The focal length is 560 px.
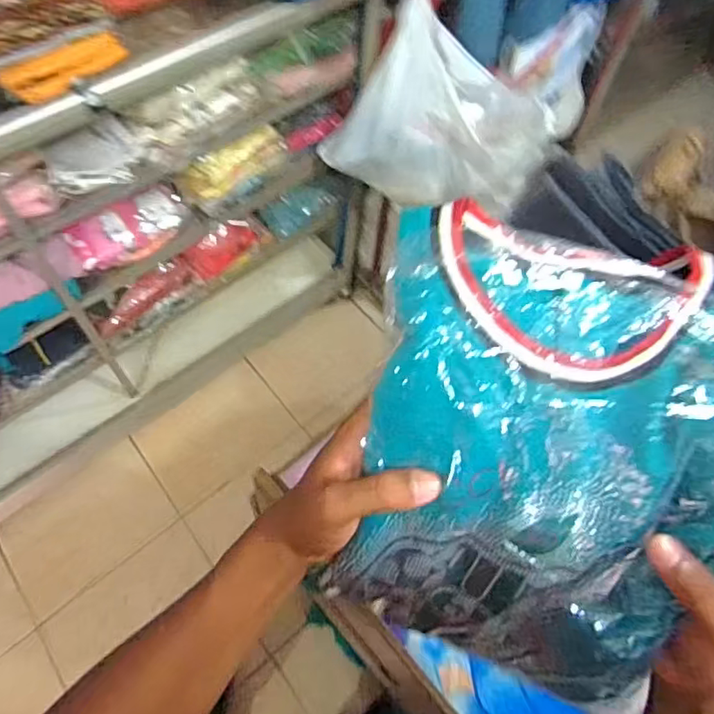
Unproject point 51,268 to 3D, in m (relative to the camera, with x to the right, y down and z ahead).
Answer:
(-0.563, -0.167, 0.980)

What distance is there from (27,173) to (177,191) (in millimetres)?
328

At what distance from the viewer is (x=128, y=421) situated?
148.8 centimetres

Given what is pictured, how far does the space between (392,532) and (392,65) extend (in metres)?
0.96

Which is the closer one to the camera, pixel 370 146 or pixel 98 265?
pixel 98 265

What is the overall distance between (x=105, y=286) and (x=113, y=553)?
75.7 centimetres

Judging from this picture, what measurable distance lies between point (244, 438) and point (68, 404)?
1.578ft

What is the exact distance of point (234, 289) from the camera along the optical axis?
159.1 cm

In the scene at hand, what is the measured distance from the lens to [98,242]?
102.4 centimetres

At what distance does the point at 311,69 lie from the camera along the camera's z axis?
1.02 metres

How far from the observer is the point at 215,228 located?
49.29 inches

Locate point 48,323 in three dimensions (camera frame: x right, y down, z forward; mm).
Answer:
(-601, -70, 1045)

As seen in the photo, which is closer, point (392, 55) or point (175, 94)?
point (175, 94)

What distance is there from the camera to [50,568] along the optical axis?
1405mm

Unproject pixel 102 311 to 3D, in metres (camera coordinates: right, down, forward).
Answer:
(-0.543, -0.101, 1.145)

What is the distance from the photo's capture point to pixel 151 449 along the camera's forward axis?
1.52 m

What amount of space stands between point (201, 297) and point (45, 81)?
0.68 metres

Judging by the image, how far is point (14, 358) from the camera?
1117mm

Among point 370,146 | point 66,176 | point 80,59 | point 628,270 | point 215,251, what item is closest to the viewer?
point 628,270

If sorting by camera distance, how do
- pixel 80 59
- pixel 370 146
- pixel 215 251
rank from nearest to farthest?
pixel 80 59, pixel 370 146, pixel 215 251

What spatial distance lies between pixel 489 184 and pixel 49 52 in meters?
0.84

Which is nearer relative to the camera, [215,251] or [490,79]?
[490,79]

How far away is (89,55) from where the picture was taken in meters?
0.72
